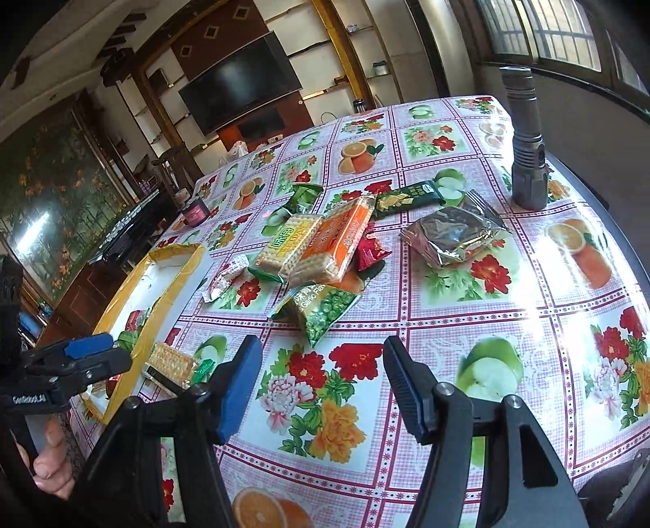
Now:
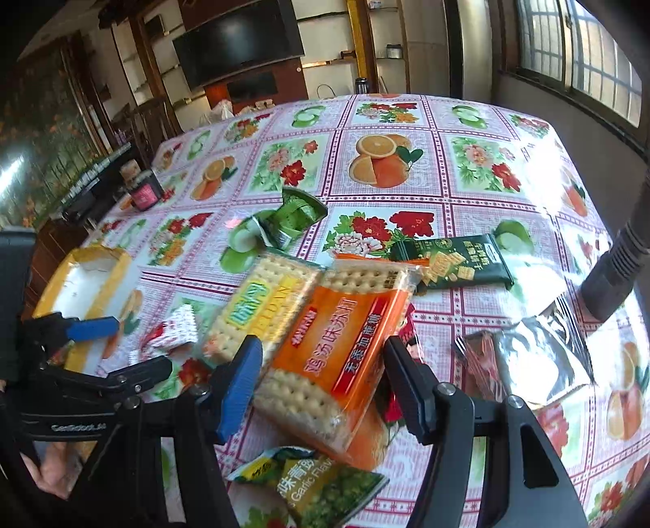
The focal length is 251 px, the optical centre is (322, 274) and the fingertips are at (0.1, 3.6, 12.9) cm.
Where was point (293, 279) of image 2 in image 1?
[307, 222]
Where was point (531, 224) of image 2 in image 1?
[463, 167]
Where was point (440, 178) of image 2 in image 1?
[395, 158]
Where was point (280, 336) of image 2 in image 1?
[302, 246]
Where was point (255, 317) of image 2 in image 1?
[285, 242]
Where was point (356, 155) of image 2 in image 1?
[341, 158]
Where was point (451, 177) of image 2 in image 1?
[403, 155]
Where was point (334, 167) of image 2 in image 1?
[328, 169]
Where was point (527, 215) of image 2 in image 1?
[459, 163]
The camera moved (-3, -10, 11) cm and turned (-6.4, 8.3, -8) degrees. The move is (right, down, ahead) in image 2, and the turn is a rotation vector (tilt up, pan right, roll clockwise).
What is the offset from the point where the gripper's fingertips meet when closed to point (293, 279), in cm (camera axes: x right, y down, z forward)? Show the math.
Match in image 1: (307, 222)
Lens distortion: small
With the camera's turn undone = (307, 222) rotated by (6.4, -8.3, 8) degrees = (279, 186)
Disparity in y = 186 - 279 = -93 px
Pixels from centre = 186 - 274 = -88 px
Depth = (focal length × move down - pixels from centre × move ahead) / disparity = (251 × (-10) - (-88) × 11) / (-93) = (-2510 - (-968)) / (-93) = -1542 / (-93) = 16.6 cm
Right of the camera = (x - centre x) × depth / focal length = (293 - 322) × 16.6 / 251 = -1.9 cm
Down from the camera = (y - centre y) × depth / focal length = (279 - 274) × 16.6 / 251 = 0.3 cm
From the fingertips = (right, down, depth) - fingertips = (-1.9, 0.3, 16.6) - (0.1, 3.6, 12.9) = (-2.0, -3.3, 3.7) cm
Would closing now pinch that exact spot? no
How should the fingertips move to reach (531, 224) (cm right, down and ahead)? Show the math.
Match in image 1: (463, 167)
Lens distortion: too large to triangulate
Estimated depth ≈ 17.0 cm
Right of the camera ≈ 19.7 cm
Down from the camera ≈ -4.7 cm
From the fingertips = (right, down, depth) - fingertips = (19.7, -4.7, 17.0) - (0.1, 3.6, 12.9) = (19.6, -8.3, 4.1) cm
Would closing now pinch that exact spot? no
